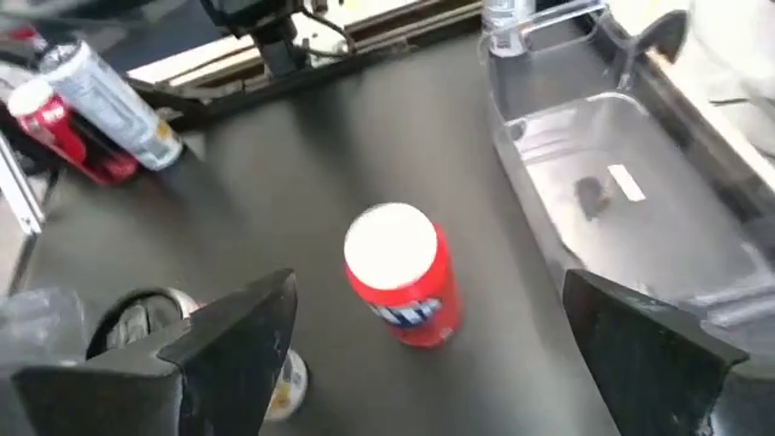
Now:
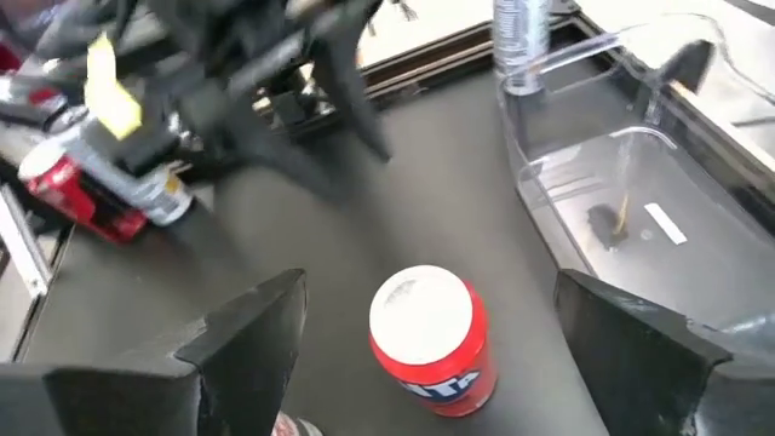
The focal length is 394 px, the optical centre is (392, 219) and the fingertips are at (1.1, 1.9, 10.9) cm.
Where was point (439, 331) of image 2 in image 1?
[406, 259]
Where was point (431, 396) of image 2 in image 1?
[400, 323]
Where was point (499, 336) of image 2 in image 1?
[465, 272]
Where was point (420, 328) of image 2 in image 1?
[390, 257]
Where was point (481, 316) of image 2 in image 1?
[445, 249]
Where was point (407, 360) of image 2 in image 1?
[377, 285]
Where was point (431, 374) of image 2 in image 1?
[398, 299]
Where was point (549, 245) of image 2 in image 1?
[521, 203]
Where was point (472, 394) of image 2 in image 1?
[437, 324]
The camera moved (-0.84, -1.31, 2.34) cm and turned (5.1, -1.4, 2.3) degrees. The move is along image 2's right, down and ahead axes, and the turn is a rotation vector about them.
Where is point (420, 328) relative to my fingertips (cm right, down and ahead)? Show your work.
Same point in image 1: (390, 257)
Lens distortion: small
Corrected for the turn = (390, 257) rotated by (-5.1, 1.4, -2.3) degrees = (402, 293)
Parallax in y = 293 - 328 = -35 px
Pixels from centre = 293 - 219 = 74 px
Depth = (focal length * move down - pixels from centre * move ahead) / parallax = (394 * (-1.31) - 74 * 2.34) / (-35) = (-516.14 - 173.16) / (-35) = -689.3 / (-35) = 19.7 cm
Right of the camera = (x - centre x) * depth / focal length = (420 - 392) * 19.7 / 394 = 1.4 cm
Down from the camera = (y - centre y) * depth / focal length = (328 - 219) * 19.7 / 394 = 5.4 cm
From the fingertips = (right, down, depth) - fingertips = (1.4, 5.4, 19.7) - (1.1, 1.9, 10.9) = (0.3, 3.5, 8.8) cm
Would the fingertips close on that exact spot? no
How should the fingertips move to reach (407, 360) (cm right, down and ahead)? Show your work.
Same point in image 1: (377, 285)
Lens distortion: small
Corrected for the turn = (377, 285) rotated by (-5.1, 1.4, -2.3) degrees = (390, 322)
Parallax in y = 322 - 360 = -38 px
Pixels from centre = 322 - 219 = 103 px
Depth = (focal length * move down - pixels from centre * move ahead) / parallax = (394 * (-1.31) - 103 * 2.34) / (-38) = (-516.14 - 241.02) / (-38) = -757.16 / (-38) = 19.9 cm
Right of the camera = (x - centre x) * depth / focal length = (407 - 392) * 19.9 / 394 = 0.8 cm
Down from the camera = (y - centre y) * depth / focal length = (360 - 219) * 19.9 / 394 = 7.1 cm
From the fingertips = (right, down, depth) - fingertips = (0.8, 7.1, 19.9) - (1.1, 1.9, 10.9) = (-0.3, 5.2, 9.0) cm
Would the fingertips close on that exact spot? no
